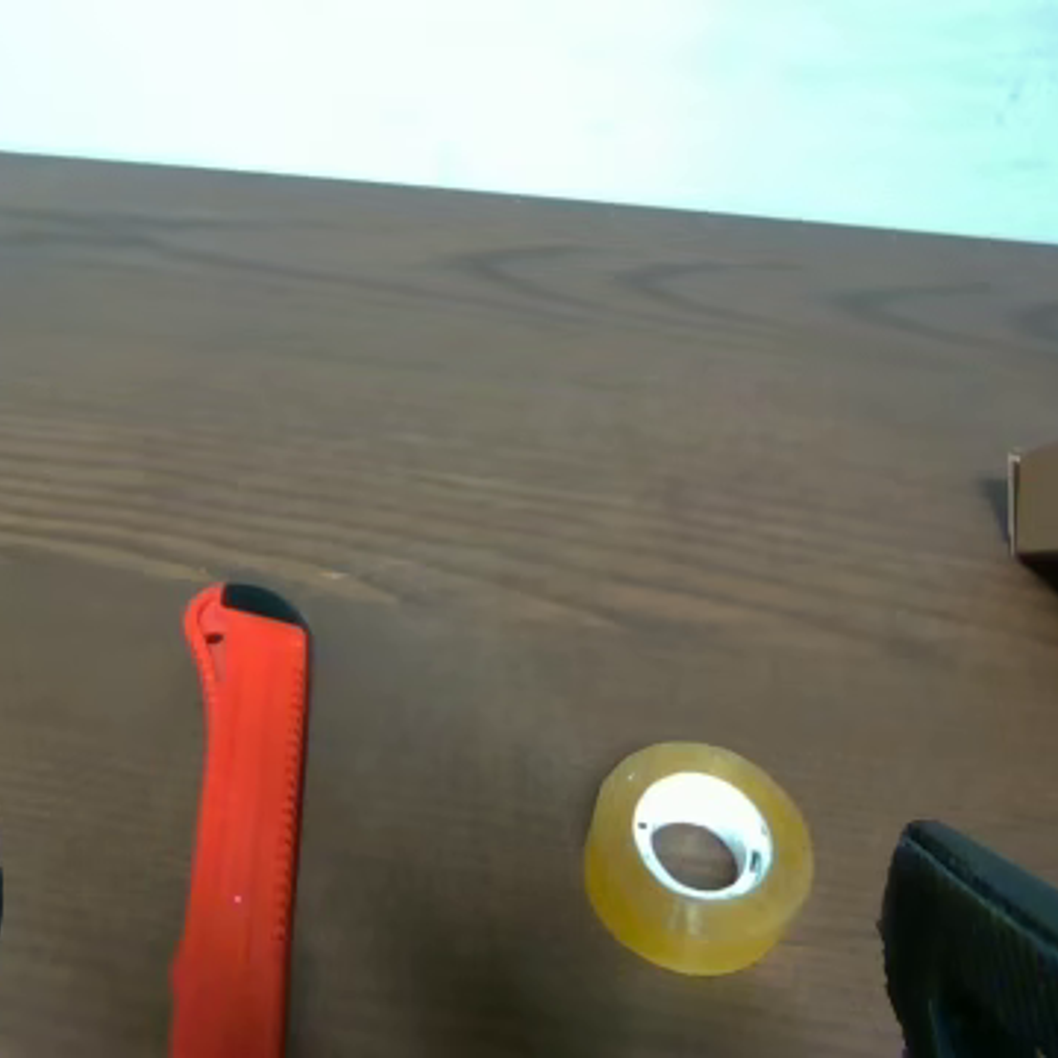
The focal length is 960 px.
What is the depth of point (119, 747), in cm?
27.0
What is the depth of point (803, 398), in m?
0.419
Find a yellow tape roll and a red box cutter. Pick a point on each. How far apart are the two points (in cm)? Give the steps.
Yellow tape roll: at (697, 856), depth ≈ 25.2 cm
Red box cutter: at (242, 809), depth ≈ 24.0 cm
Difference in the image plane ≈ 11.9 cm
Depth difference = 25.2 - 24.0 = 1.2 cm
Straight-line distance = sqrt(difference in the image plane^2 + depth difference^2) = sqrt(11.9^2 + 1.2^2) = 12.0 cm
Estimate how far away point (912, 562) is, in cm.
34.4
